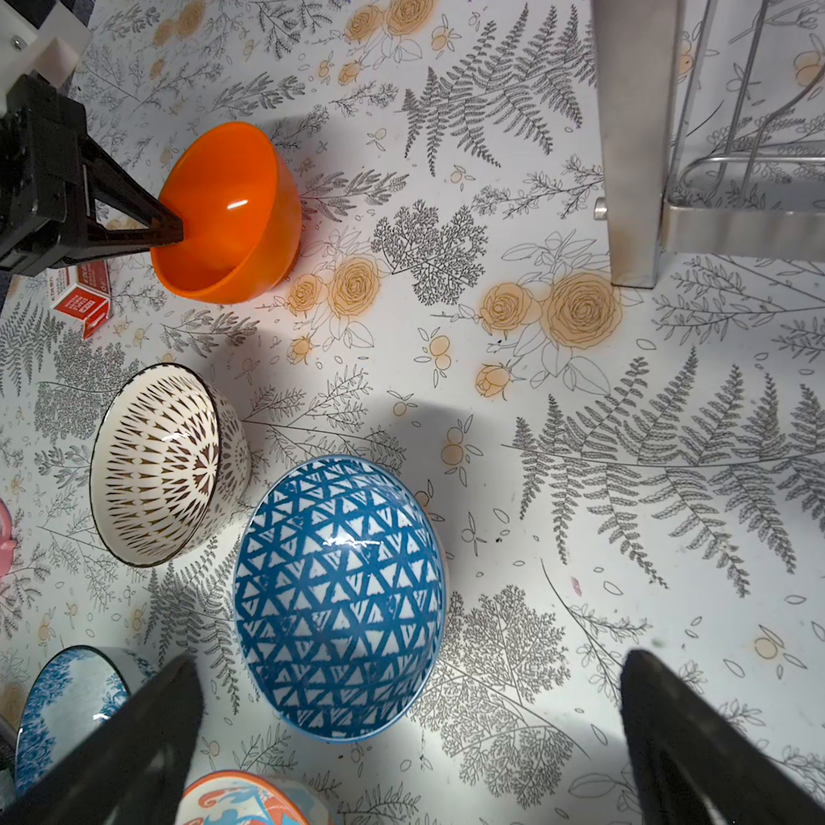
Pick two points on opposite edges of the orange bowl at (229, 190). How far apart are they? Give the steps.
Actual size ≈ 11.0 cm
Edges: (217, 302), (244, 123)
Size in pixels = √((244 - 217)² + (302 - 123)²) = 181 px
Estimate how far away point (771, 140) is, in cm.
21.9
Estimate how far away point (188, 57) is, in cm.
43.7
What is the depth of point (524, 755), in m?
0.218
